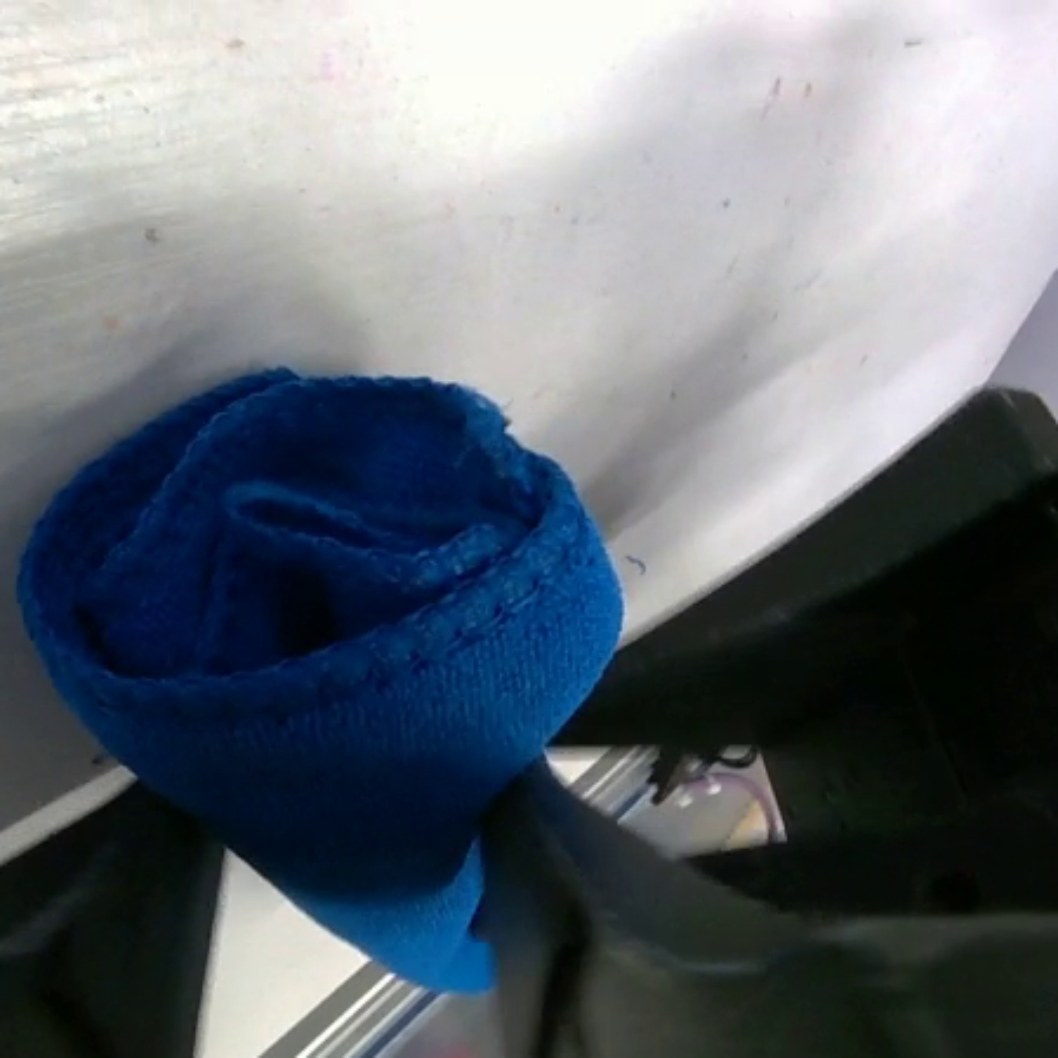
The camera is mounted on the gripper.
I need the width of the blue towel located at (321, 602).
=> Approx. 6.1 centimetres.
Guess how far the blue towel located at (321, 602) is from the lens.
=> Approx. 10.1 centimetres.
